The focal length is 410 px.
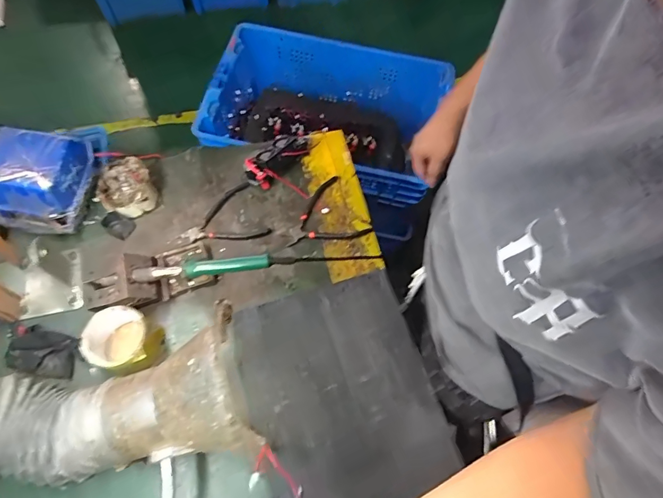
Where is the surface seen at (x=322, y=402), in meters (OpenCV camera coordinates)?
(-0.013, 0.222, 0.603)

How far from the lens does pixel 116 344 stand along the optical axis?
638mm

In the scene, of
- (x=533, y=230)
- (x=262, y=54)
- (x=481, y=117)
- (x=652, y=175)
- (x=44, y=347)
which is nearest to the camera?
(x=652, y=175)

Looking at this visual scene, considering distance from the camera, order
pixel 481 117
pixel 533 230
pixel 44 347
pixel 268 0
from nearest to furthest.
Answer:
pixel 533 230 → pixel 481 117 → pixel 44 347 → pixel 268 0

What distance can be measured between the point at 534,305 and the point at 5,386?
58.2 cm

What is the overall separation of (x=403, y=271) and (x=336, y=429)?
2.298 feet

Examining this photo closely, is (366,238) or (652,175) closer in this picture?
(652,175)

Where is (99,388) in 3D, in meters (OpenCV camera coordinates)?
(-0.280, 0.168, 0.501)

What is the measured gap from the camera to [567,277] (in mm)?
229

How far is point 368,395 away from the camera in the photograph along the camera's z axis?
608 mm

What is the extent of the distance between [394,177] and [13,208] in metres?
0.70

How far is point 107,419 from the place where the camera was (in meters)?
0.48

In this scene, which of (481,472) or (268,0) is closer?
(481,472)

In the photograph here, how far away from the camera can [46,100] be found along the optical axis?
1578 millimetres

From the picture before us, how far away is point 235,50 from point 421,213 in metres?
0.66

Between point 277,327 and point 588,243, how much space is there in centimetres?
48.9

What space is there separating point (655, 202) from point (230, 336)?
1.800ft

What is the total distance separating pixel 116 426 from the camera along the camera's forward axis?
1.563 feet

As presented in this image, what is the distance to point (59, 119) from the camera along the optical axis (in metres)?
1.66

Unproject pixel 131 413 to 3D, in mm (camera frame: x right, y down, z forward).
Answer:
(-231, 190, 481)

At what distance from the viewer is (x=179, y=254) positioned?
26.73 inches

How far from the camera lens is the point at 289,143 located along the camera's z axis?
0.75 metres

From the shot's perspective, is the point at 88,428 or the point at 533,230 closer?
the point at 533,230
